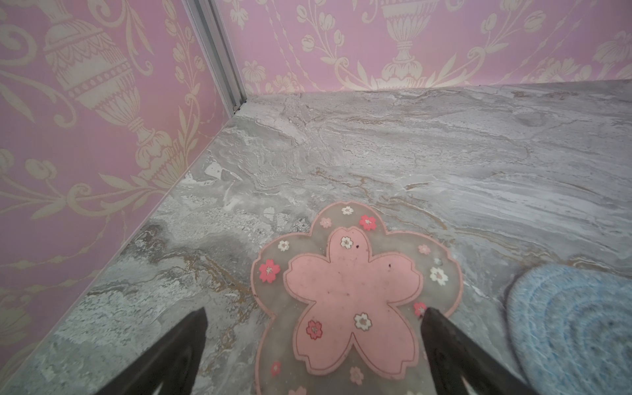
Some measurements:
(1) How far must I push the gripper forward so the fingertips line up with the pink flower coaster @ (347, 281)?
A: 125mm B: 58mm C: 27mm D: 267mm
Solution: B
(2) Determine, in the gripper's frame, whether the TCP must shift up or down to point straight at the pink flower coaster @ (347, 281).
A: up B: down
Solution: B
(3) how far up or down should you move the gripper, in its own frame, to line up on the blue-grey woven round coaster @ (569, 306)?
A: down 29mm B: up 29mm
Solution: A
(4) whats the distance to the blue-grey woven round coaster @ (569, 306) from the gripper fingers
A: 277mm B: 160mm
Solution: B
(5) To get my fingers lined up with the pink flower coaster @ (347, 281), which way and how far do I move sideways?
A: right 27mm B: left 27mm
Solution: A
